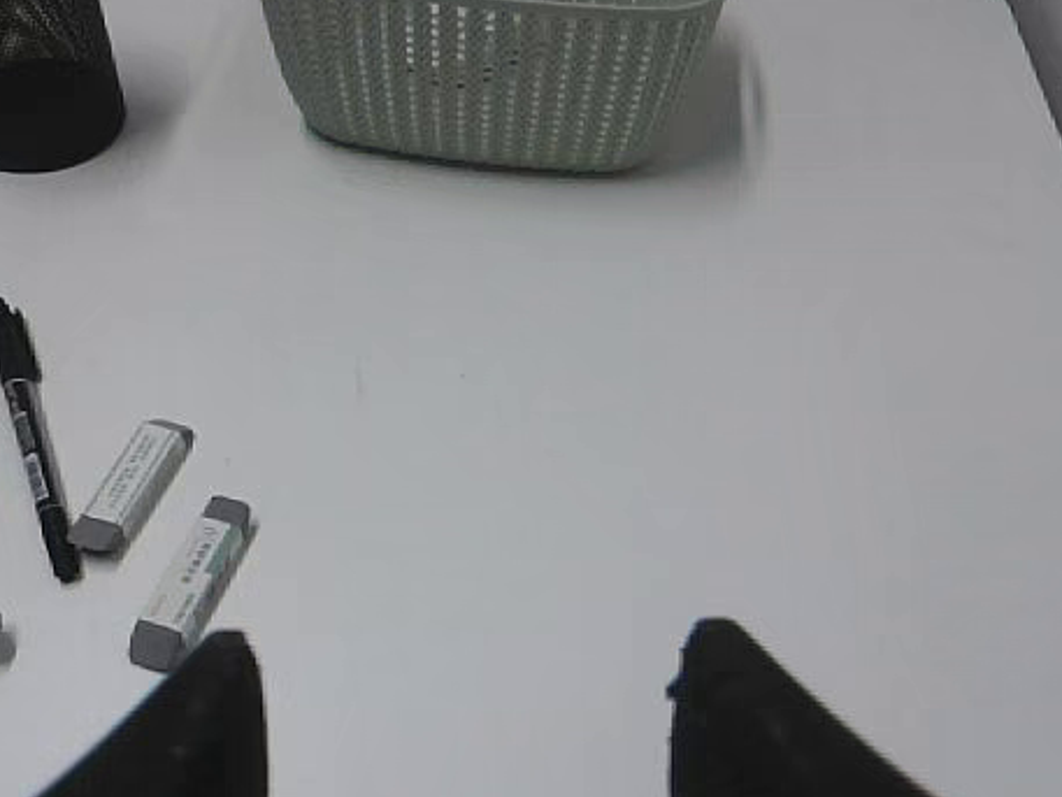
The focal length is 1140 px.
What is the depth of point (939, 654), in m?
0.371
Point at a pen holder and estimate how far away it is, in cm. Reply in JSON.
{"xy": [15, 45], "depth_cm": 45.9}
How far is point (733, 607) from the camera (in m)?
0.378
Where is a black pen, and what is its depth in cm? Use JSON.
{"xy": [15, 358], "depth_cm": 42.2}
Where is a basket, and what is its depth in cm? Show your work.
Pixel: (547, 68)
Edge pixels: (282, 68), (691, 68)
Apparent size = 691 − 282 = 409 px
Actual size ≈ 17.2 cm
Distance from the camera = focal length × actual size ÷ apparent size = 1140 × 17.2 ÷ 409 = 47.9 cm
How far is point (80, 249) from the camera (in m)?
0.468
